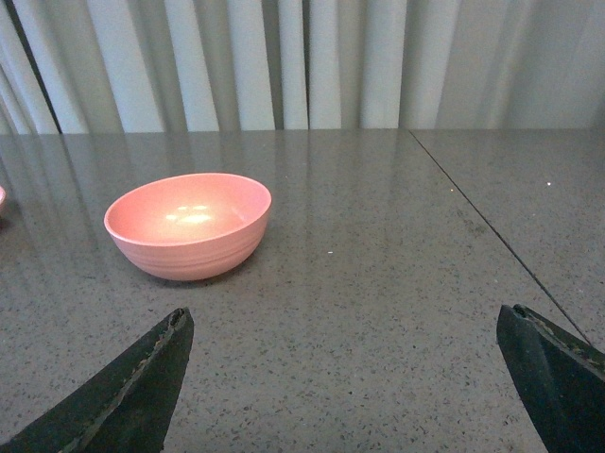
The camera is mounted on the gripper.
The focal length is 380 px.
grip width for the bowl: 4.6 in
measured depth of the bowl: 14.9 in
